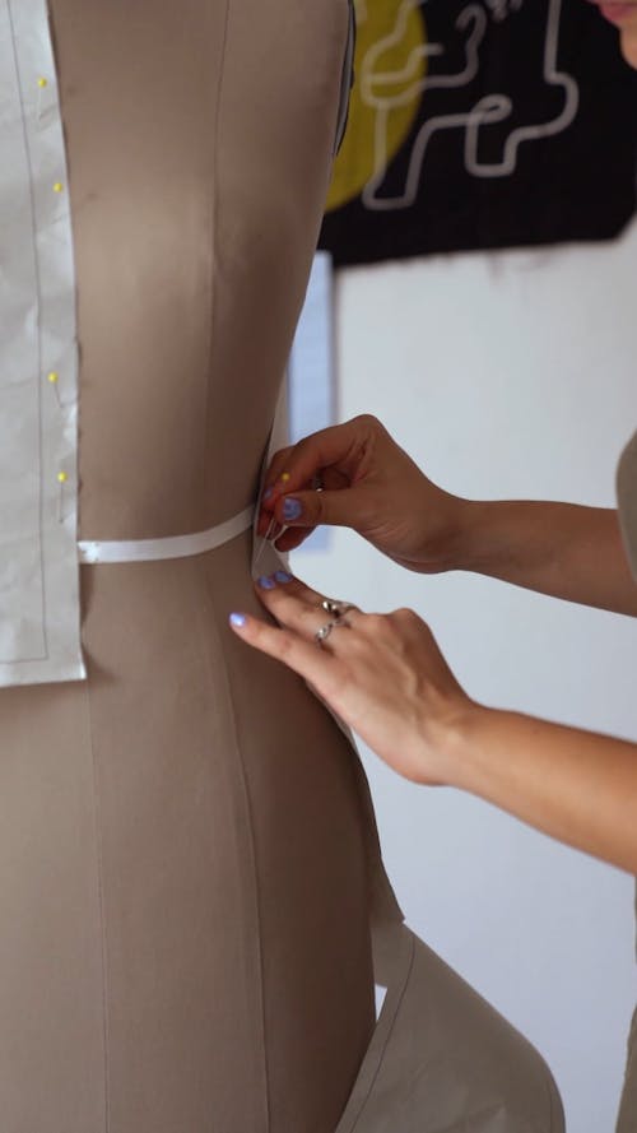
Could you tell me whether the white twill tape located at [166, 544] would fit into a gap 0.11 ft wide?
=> yes
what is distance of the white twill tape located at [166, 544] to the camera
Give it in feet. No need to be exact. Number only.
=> 4
